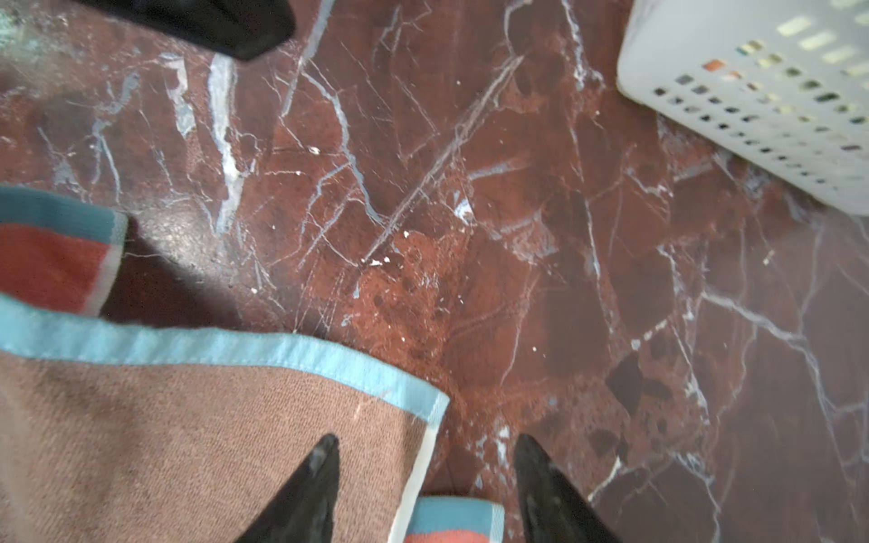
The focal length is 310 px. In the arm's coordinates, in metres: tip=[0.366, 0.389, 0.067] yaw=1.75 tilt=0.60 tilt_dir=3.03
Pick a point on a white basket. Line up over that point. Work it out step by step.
White basket: pixel (752, 70)
Going straight down, the gripper lands at: (398, 397)
Offset right in the image ≈ 0.143 m
Offset up in the image ≈ 0.133 m
Image right, in the arm's axes = (cos(yaw), sin(yaw)) = (cos(1.75), sin(1.75)) = (-0.178, 0.984)
Image up, in the arm's axes = (-sin(yaw), cos(yaw)) = (-0.984, -0.178)
Move = offset right × image right + offset up × image up = 0.143 × (-0.178, 0.984) + 0.133 × (-0.984, -0.178) = (-0.156, 0.117) m
New position = tip + move = (0.366, 0.389) + (-0.156, 0.117) = (0.210, 0.506) m
Distance to move = √((-0.156)² + 0.117²) = 0.195 m
Already lined up (within 0.02 m)? 0.195 ≥ 0.02, so no
